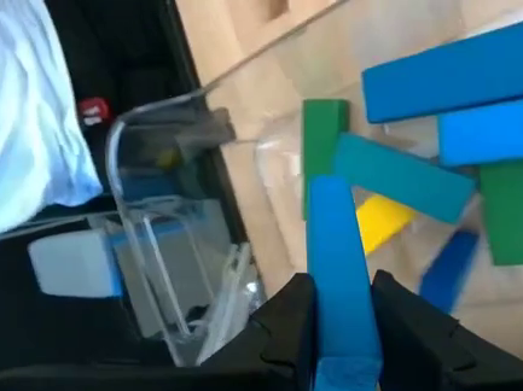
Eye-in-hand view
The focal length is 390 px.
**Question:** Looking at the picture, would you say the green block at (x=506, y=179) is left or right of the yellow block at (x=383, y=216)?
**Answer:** right

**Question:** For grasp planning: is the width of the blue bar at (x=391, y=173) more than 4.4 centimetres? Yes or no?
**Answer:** no

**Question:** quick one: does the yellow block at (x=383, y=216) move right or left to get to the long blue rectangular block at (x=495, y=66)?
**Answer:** right

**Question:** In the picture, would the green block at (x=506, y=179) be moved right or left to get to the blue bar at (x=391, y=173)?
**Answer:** left

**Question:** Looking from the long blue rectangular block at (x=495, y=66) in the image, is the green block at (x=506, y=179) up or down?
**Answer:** down

